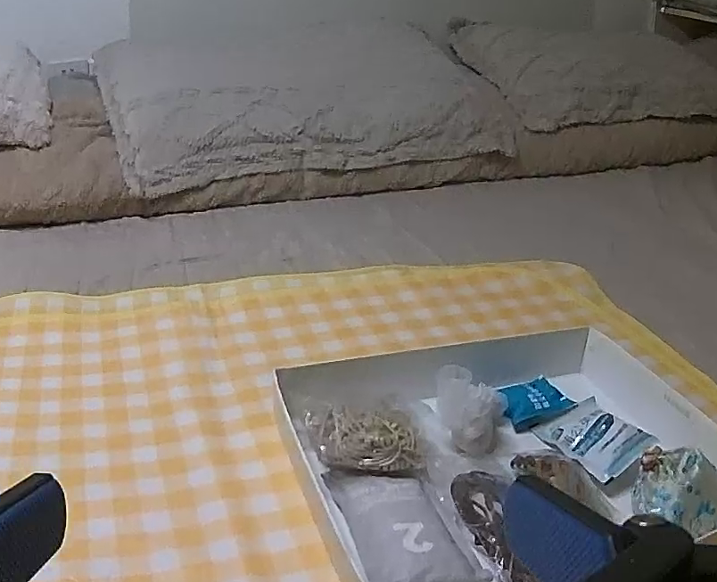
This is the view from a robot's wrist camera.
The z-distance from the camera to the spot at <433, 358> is 0.577 m.
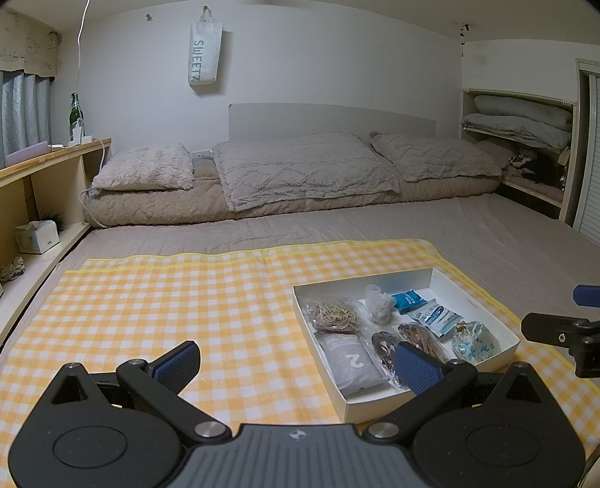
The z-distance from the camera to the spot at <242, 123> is 1.273 m.
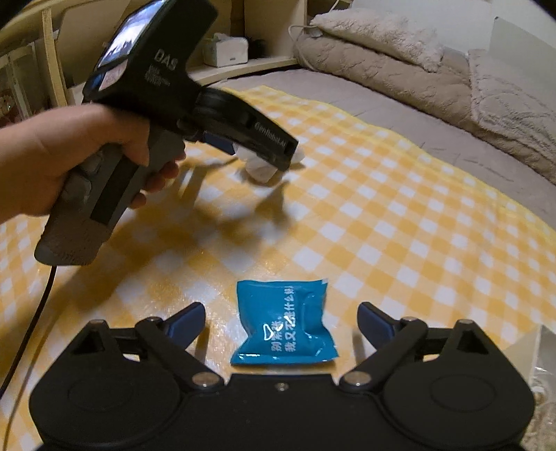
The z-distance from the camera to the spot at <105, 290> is 0.167 m.
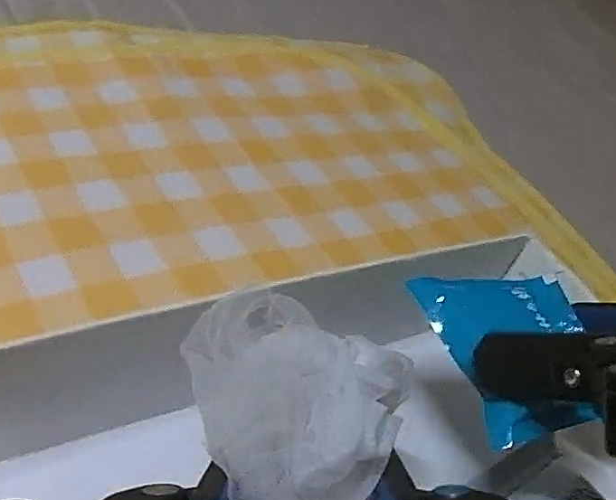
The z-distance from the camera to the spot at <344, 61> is 0.466 m.
